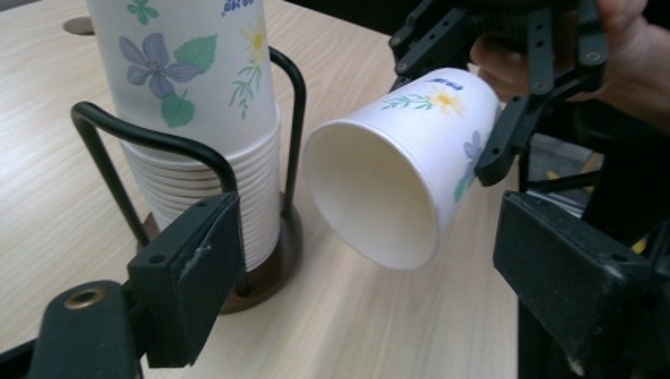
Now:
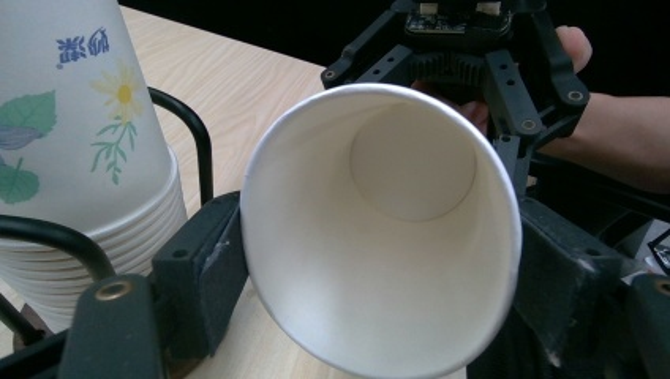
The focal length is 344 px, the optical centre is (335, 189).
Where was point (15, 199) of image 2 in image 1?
[175, 124]
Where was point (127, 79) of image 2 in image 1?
[260, 29]
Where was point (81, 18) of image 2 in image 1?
out of view
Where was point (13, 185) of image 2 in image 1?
[177, 112]
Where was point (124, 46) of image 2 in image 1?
[261, 0]
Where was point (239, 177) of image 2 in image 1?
[308, 135]
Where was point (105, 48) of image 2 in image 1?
[251, 0]
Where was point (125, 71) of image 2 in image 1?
[260, 22]
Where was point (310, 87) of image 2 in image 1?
[374, 54]
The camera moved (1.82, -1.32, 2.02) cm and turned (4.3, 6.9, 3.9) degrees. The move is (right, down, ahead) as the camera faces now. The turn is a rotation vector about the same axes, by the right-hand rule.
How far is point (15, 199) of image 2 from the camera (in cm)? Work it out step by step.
Same point in image 1: (175, 124)
Lens distortion: small
Without the rotation = (175, 124) rotated by (-4.3, -6.9, -3.9) degrees = (120, 160)
Parallax in x = 120 - 15 = 105 px
Pixels from centre = 120 - 335 = -215 px
Depth = (focal length * move right - pixels from centre * move ahead) / parallax = (344 * 1.82 - (-215) * 2.02) / 105 = (626.08 - (-434.3)) / 105 = 1060.38 / 105 = 10.1 cm
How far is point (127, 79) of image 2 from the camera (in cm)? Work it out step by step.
Same point in image 1: (260, 29)
Lens distortion: small
Without the rotation = (260, 29) rotated by (-4.3, -6.9, -3.9) degrees = (208, 61)
Parallax in x = 208 - 127 = 81 px
Pixels from centre = 208 - 335 = -127 px
Depth = (focal length * move right - pixels from centre * move ahead) / parallax = (344 * 1.82 - (-127) * 2.02) / 81 = (626.08 - (-256.54)) / 81 = 882.62 / 81 = 10.9 cm
